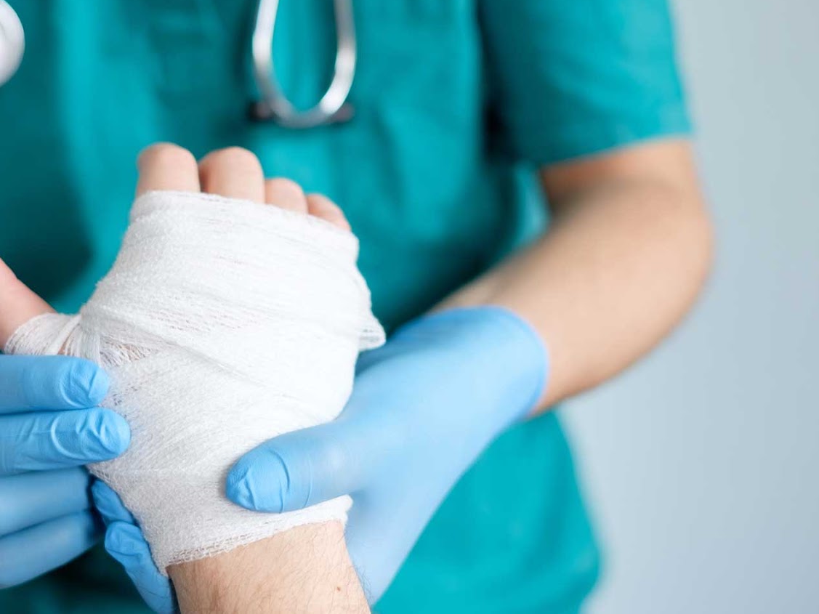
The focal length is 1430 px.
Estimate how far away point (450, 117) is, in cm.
63.2
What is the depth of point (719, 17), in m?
0.781
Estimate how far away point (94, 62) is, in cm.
61.9
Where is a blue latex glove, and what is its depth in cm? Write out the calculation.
Location: (385, 439)
Edge pixels: (141, 590), (542, 345)
Span in pixels = √((542 - 141)² + (590 - 345)²) = 470 px
Real span ≈ 17.8 cm
Depth = focal length · real span / span in pixels = 1430 · 17.8 / 470 = 54.2 cm
